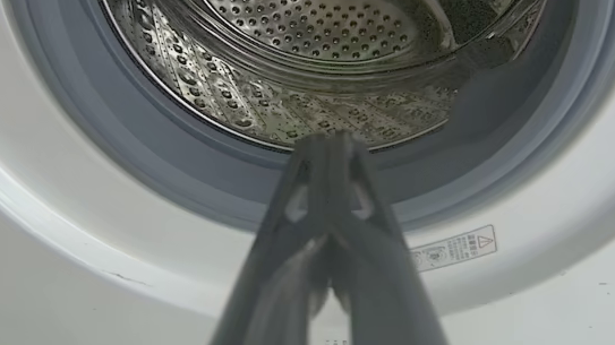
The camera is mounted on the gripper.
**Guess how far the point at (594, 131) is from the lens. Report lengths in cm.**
32.5 cm

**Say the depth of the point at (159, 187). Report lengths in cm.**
38.7 cm

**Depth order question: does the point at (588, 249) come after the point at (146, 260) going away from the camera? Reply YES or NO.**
NO

